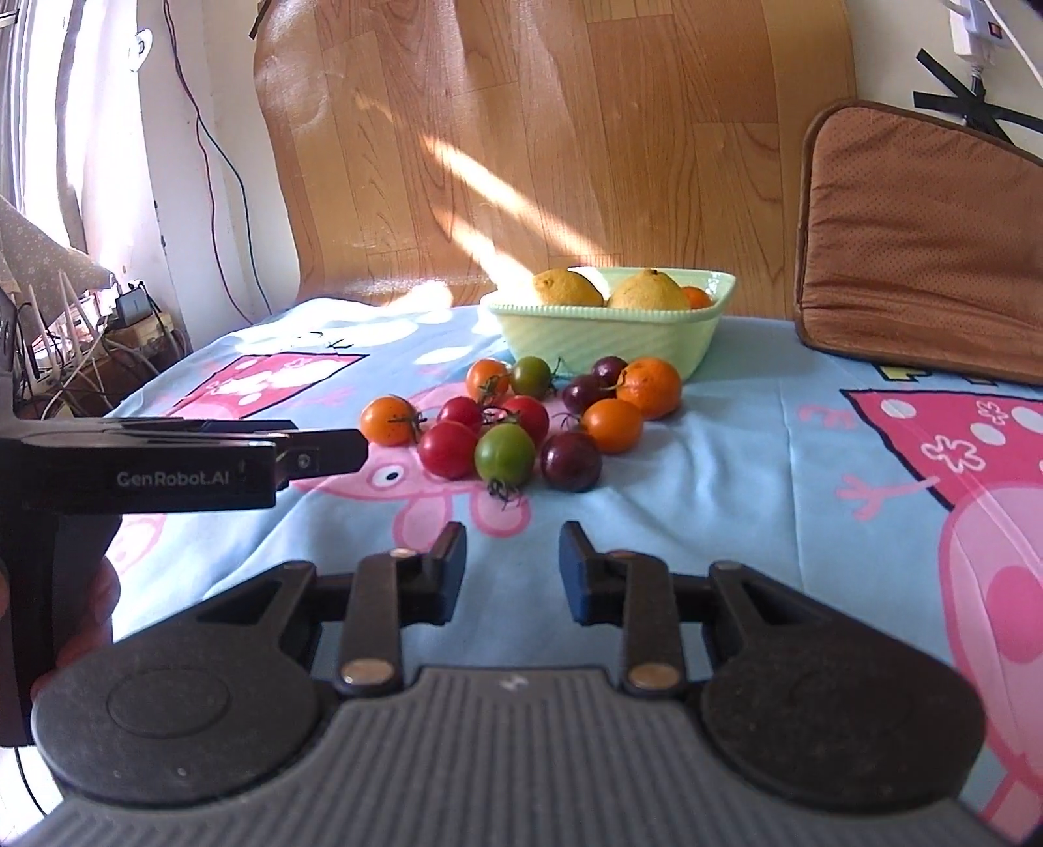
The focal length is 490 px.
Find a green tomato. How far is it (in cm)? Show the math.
Location: (505, 455)
Edges: (485, 431), (525, 485)
Size in the image = √((525 − 485)² + (485 − 431)²) = 67 px
True size ≈ 3.2 cm
Depth = focal length × true size ÷ size in the image = 490 × 3.2 ÷ 67 = 23.4 cm
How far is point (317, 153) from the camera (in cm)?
58.3
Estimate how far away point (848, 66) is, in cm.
28.4
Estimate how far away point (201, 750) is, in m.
0.04
